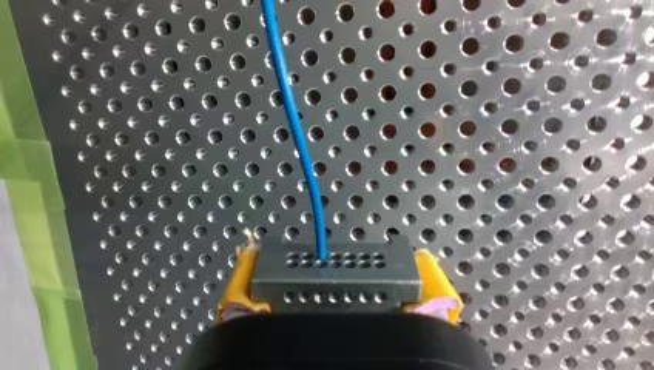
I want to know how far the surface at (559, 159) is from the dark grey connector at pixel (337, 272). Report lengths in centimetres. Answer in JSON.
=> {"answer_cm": 17.2}
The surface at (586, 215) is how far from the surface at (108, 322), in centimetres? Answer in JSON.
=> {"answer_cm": 31.7}
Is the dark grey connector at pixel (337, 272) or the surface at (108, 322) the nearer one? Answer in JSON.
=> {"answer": "dark grey connector at pixel (337, 272)"}
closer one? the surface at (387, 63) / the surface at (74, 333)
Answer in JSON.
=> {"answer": "surface at (387, 63)"}
